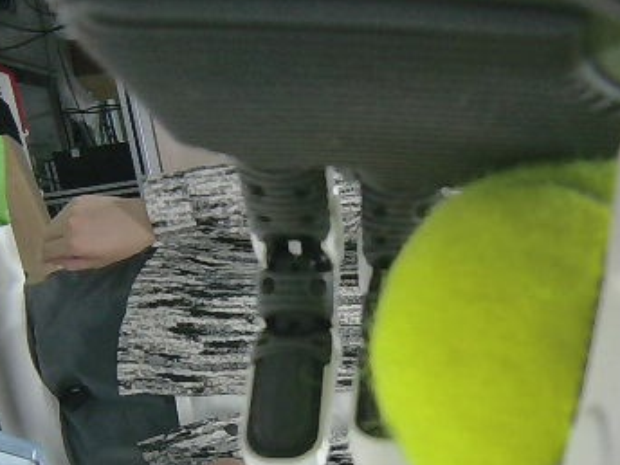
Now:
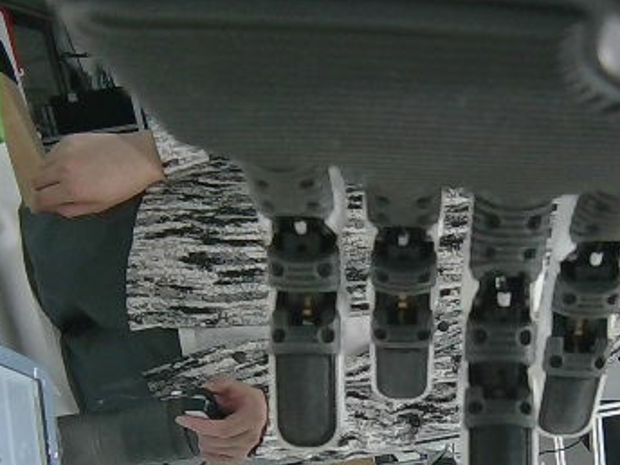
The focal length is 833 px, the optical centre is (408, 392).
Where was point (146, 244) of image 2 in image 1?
[139, 313]
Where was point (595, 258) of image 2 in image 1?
moved
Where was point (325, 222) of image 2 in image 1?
moved
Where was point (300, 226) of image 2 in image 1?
moved
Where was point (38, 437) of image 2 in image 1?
out of view
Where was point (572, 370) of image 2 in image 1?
moved
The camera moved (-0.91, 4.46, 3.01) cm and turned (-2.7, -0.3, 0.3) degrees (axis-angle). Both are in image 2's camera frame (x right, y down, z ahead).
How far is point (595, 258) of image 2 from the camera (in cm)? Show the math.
In image 1: it moved, so can't triangulate
Depth: about 20.1 cm
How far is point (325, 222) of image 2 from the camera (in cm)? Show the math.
In image 1: it moved, so can't triangulate
Depth: about 18.3 cm
